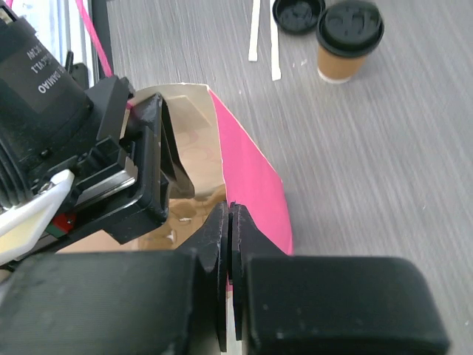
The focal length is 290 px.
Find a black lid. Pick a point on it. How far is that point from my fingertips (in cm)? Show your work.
Where the fingertips would meet: at (232, 212), depth ≈ 14.9 cm
Black lid: at (350, 29), depth ≈ 37.8 cm
Forward = object depth - fingertip depth = 37.8 - 14.9 = 22.9 cm
Right of the fingertips ≈ 15.2 cm
Down from the fingertips ≈ -21.3 cm
Total distance = √(forward² + right² + down²) = √(22.9² + 15.2² + (-21.3)²) = 34.8 cm
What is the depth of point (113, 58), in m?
0.536
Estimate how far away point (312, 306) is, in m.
0.031
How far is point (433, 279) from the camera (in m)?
0.388
